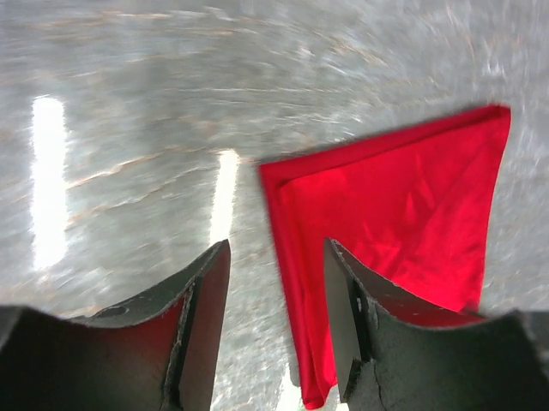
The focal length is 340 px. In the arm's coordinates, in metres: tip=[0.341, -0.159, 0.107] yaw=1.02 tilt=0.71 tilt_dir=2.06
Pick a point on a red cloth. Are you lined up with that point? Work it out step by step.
Red cloth: pixel (403, 197)
Where the gripper would land if it went straight down: (221, 198)
Error right in the picture: about 0.158 m
Error up in the picture: about -0.014 m
Picture right, in the arm's axes = (cos(yaw), sin(yaw)) = (cos(1.02), sin(1.02)) = (0.523, 0.852)
Picture up, in the arm's axes = (-sin(yaw), cos(yaw)) = (-0.852, 0.523)
Move = error right * picture right + error up * picture up = 0.158 * (0.523, 0.852) + (-0.014) * (-0.852, 0.523) = (0.095, 0.127) m
New position = tip + move = (0.341, -0.159) + (0.095, 0.127) = (0.436, -0.032) m
Distance to move = sqrt(0.095^2 + 0.127^2) = 0.159 m
Lined up (within 0.02 m)? 0.159 >= 0.02, so no
